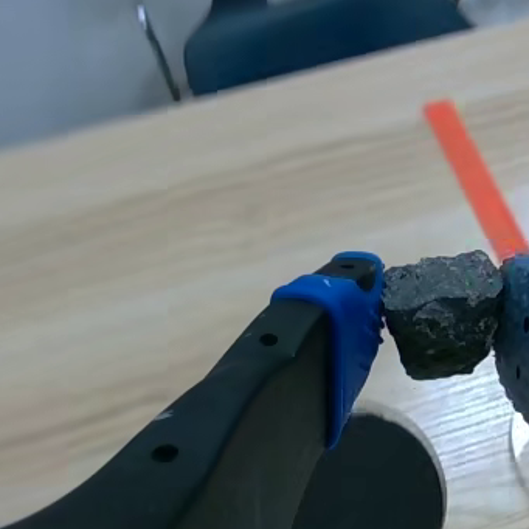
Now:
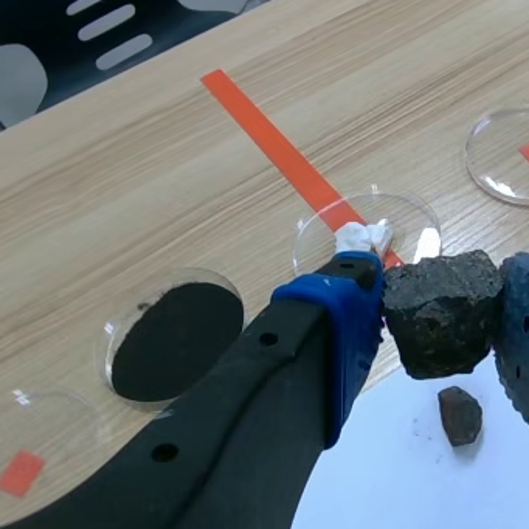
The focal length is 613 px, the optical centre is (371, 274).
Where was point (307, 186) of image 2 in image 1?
out of view
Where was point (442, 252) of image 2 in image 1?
out of view
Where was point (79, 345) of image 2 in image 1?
hidden
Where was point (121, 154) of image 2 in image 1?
[311, 186]
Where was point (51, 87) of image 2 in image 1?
[215, 9]
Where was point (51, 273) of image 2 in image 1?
[203, 333]
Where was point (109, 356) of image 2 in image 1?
hidden
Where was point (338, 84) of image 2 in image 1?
out of view
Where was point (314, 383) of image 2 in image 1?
on the gripper
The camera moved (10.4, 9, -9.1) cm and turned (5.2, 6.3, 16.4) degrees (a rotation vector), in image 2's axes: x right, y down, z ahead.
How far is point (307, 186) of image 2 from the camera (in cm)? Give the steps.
Same point in image 1: out of view, so can't triangulate
Estimated depth ≈ 41.4 cm
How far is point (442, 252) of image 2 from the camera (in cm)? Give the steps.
Same point in image 1: out of view, so can't triangulate
Estimated depth ≈ 36.6 cm
